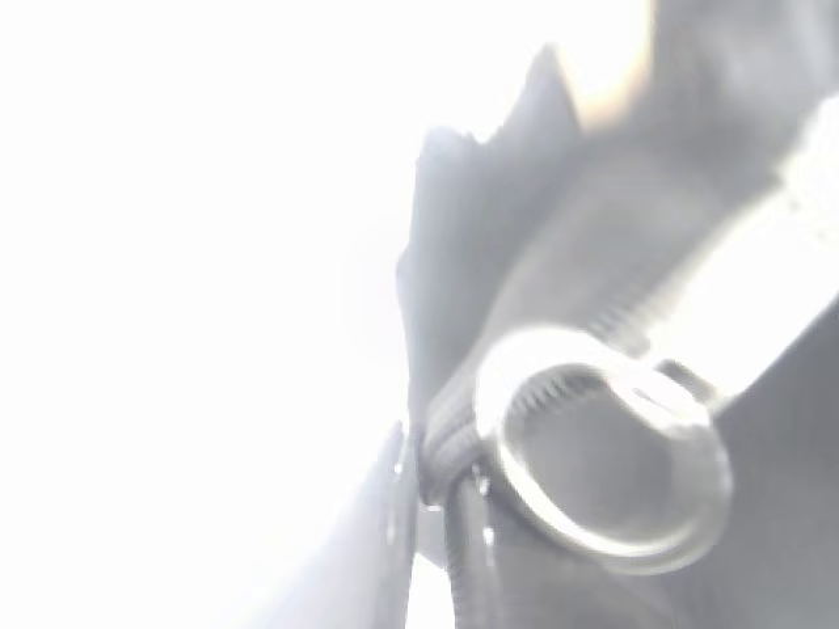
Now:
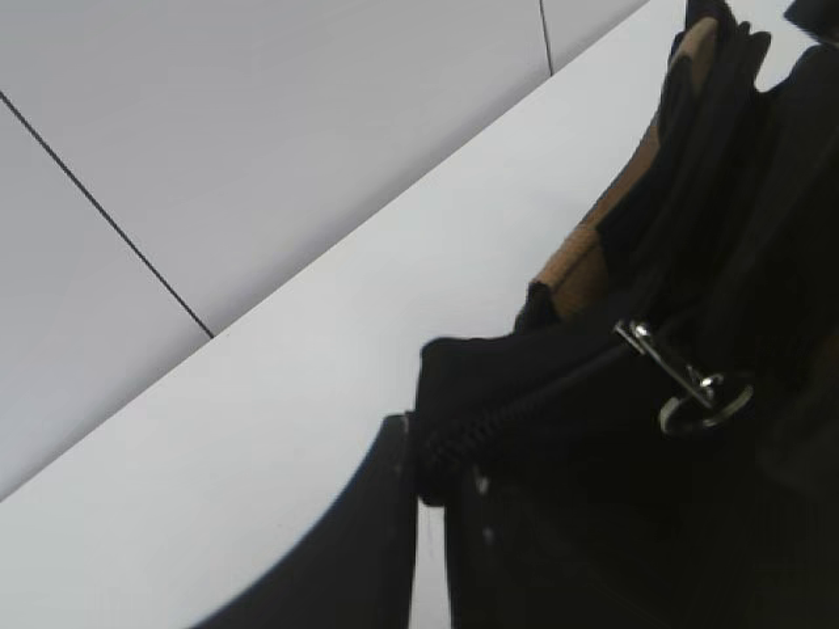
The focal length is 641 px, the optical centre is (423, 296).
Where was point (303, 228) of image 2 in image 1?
out of view
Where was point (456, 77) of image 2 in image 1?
out of view
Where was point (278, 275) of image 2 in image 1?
out of view
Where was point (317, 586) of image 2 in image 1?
on the gripper
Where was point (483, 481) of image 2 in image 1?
on the gripper
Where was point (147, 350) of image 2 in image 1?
out of view
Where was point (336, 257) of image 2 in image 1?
out of view
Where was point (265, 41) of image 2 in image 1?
out of view
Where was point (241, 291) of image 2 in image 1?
out of view
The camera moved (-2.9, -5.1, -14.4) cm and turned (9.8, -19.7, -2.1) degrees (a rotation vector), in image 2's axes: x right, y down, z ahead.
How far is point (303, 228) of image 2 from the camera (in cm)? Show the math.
Same point in image 1: out of view, so can't triangulate
Depth ≈ 48.5 cm
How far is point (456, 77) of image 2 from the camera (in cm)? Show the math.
Same point in image 1: out of view, so can't triangulate
Depth ≈ 50.8 cm
